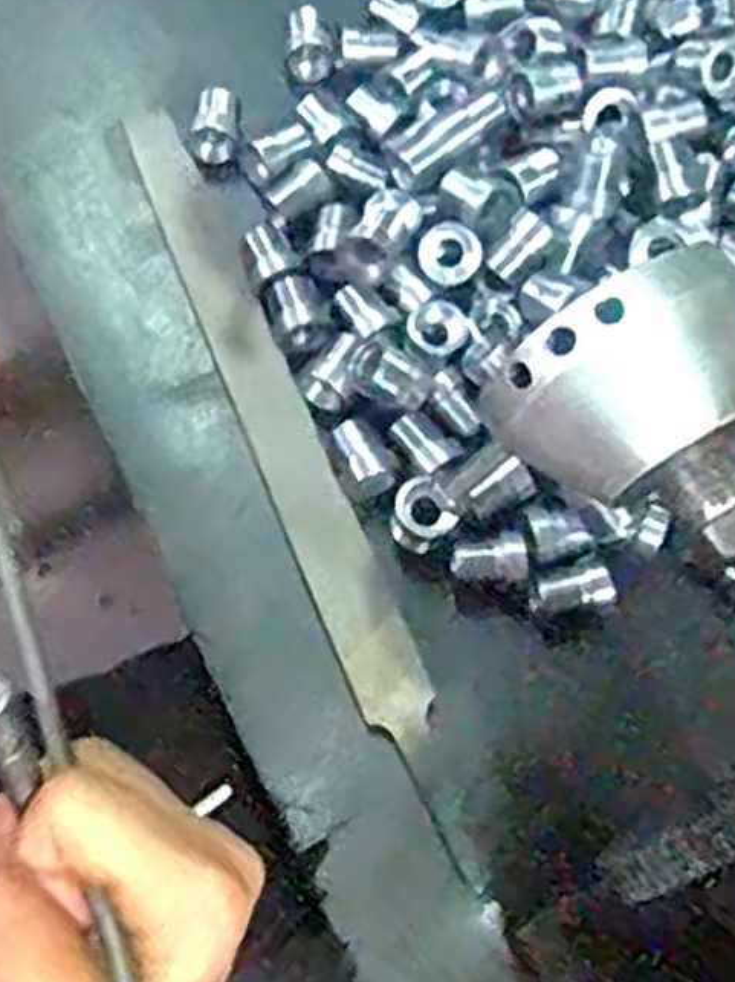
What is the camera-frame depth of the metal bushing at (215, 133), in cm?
42.0
